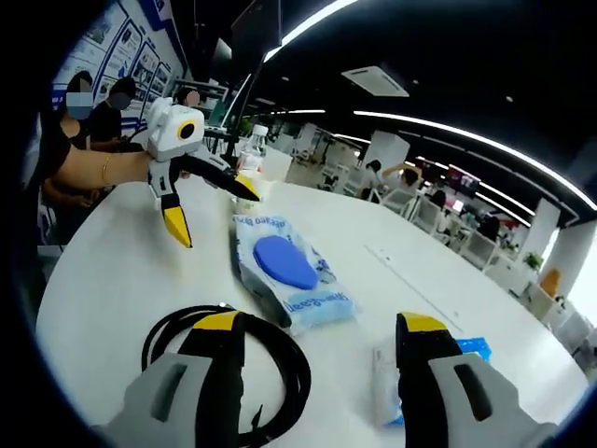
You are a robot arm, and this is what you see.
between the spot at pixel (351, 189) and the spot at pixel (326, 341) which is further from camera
the spot at pixel (351, 189)
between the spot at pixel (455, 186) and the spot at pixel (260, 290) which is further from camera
the spot at pixel (455, 186)
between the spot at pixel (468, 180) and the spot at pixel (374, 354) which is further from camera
the spot at pixel (468, 180)
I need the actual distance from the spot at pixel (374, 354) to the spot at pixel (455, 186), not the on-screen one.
140.3 inches
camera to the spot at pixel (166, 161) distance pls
7.4 inches
